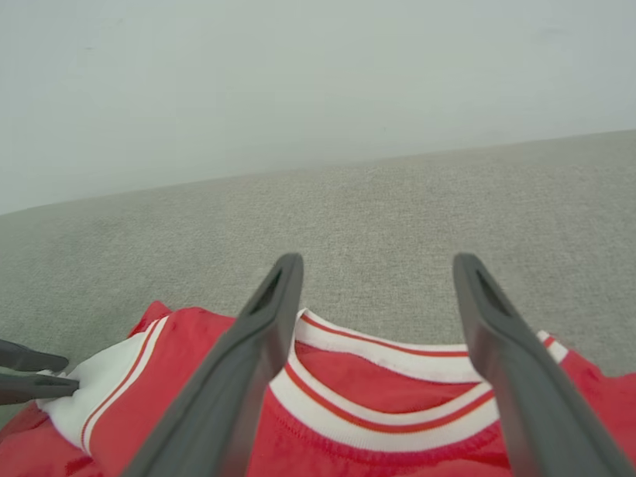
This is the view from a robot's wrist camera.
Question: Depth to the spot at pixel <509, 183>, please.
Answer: The spot at pixel <509, 183> sits about 12.2 inches away.

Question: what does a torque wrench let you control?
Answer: How tightly a fastener is turned

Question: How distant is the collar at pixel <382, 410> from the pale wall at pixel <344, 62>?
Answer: Looks like 18.9 inches.

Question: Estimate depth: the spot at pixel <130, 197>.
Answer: The spot at pixel <130, 197> sits about 20.1 inches away.

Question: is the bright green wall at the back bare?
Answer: Bare, but it's pale grey, not green

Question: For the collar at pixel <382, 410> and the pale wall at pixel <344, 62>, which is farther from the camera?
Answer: The pale wall is farther.

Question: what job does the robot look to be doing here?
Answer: It seems to be handling a garment on a grey surface, maybe to fold or straighten it.

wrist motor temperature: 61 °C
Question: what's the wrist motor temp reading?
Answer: The wrist motor is reading 61 °C.

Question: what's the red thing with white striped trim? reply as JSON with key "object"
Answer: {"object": "shirt"}

